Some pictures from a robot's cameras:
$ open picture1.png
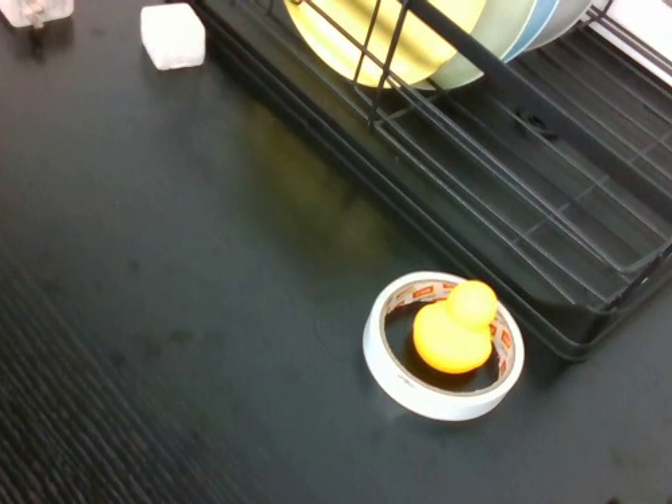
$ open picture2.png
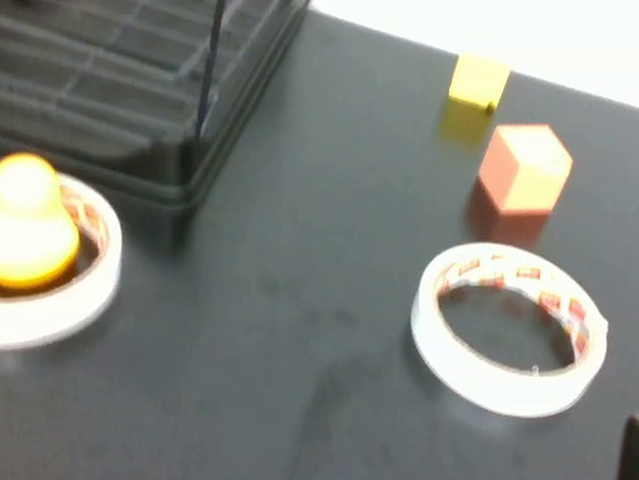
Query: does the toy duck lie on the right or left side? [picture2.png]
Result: left
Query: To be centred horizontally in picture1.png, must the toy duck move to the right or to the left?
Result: left
